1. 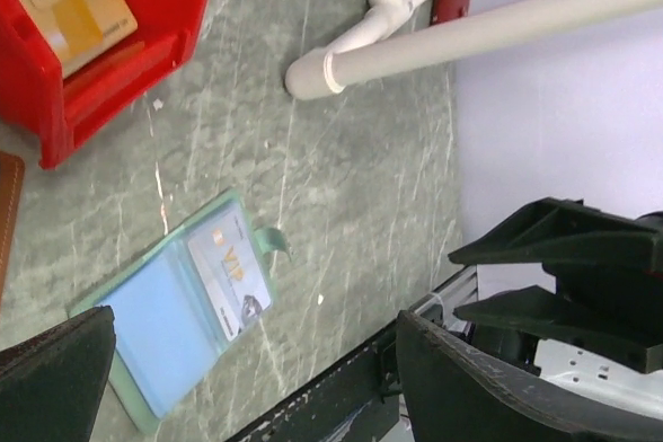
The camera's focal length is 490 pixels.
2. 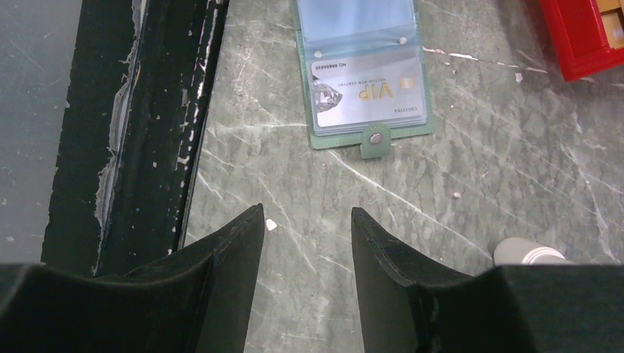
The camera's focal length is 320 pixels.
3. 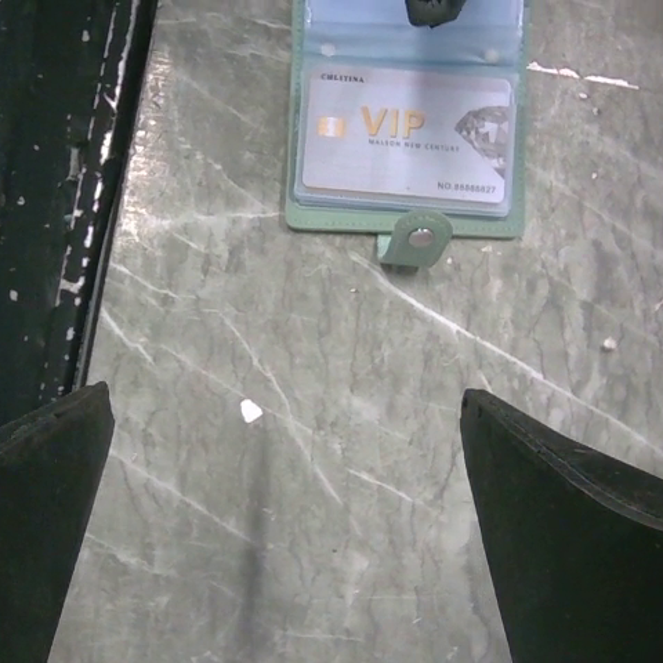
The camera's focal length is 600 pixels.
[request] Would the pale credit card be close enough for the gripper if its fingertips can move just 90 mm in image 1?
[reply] nope
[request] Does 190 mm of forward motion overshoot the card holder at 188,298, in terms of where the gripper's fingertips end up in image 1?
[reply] yep
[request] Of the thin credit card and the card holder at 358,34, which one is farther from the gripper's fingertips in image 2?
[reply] card holder
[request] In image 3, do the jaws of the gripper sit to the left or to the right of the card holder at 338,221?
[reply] left
